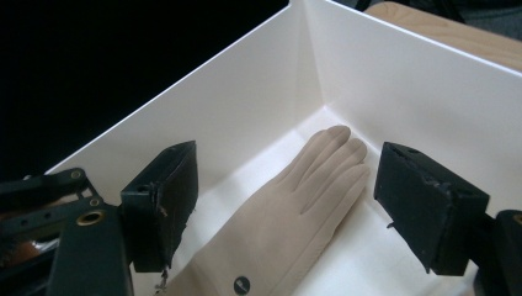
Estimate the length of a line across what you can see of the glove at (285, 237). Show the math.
Real size ≈ 8.0 cm
Edges: (247, 201), (312, 264)
Size in pixels = sqrt((312 - 247)^2 + (264 - 201)^2) = 91 px
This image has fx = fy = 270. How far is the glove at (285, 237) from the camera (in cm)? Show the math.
Depth = focal length * real size / size in pixels = 270 * 8.0 / 91 = 23.7 cm
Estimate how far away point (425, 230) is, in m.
0.074
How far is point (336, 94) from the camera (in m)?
0.288
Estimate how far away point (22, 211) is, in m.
0.157
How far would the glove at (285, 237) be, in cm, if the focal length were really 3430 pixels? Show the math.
Depth = focal length * real size / size in pixels = 3430 * 8.0 / 91 = 301.5 cm
